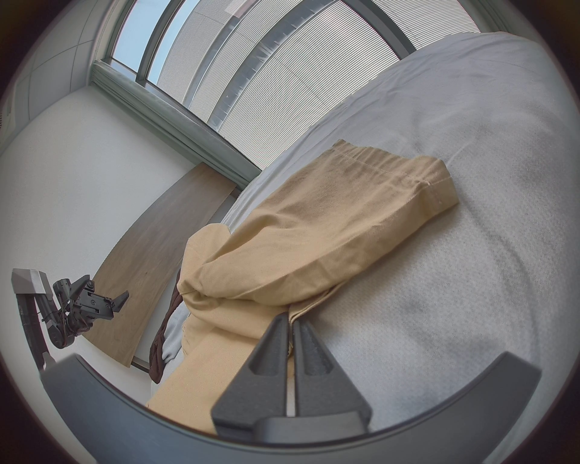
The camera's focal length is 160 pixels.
From the look of it, point (388, 299) is 63 millimetres from the camera.
Relative to the camera, point (183, 242) sits at a depth of 872 millimetres.
In this image, the depth of point (267, 143) is roughly 1102 millimetres.
The depth at point (387, 143) is 132 millimetres.
